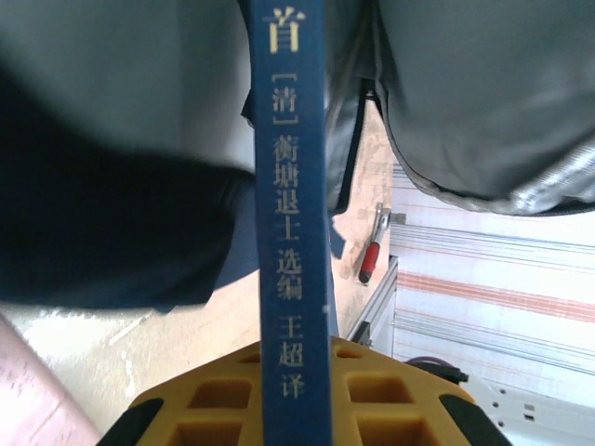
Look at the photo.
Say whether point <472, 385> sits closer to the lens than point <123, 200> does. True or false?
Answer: False
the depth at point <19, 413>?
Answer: Relative to the camera, point <19, 413> sits at a depth of 133 millimetres.
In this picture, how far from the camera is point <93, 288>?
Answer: Relative to the camera, point <93, 288> sits at a depth of 151 millimetres.
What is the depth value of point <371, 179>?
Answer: Point <371, 179> is at a depth of 501 millimetres.
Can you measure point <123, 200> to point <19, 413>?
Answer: Straight-line distance, point <123, 200> to point <19, 413>: 88 millimetres.
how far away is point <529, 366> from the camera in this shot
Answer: The distance between the lens and point <529, 366> is 685 millimetres.
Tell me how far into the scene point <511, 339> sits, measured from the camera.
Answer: From where the picture was taken, point <511, 339> is about 683 millimetres away.
